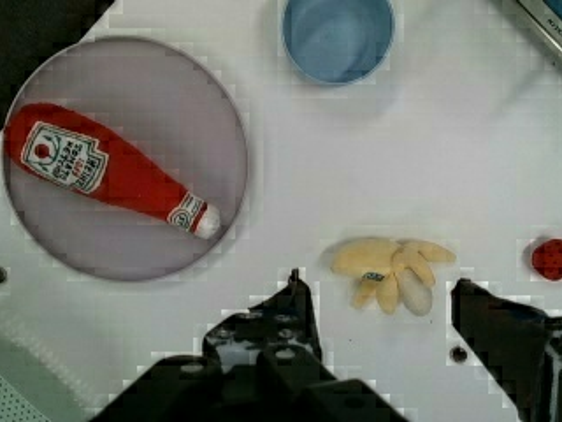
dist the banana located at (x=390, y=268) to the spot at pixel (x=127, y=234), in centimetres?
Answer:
~28.2 centimetres
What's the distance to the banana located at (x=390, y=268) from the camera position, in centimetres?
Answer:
~57.7 centimetres
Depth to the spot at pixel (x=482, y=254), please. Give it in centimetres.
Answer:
~59.0 centimetres
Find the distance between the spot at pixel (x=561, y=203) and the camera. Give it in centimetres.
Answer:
~59.1 centimetres
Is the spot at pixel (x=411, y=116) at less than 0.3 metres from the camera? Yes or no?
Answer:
no
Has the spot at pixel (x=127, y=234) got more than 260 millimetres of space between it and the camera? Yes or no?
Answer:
yes
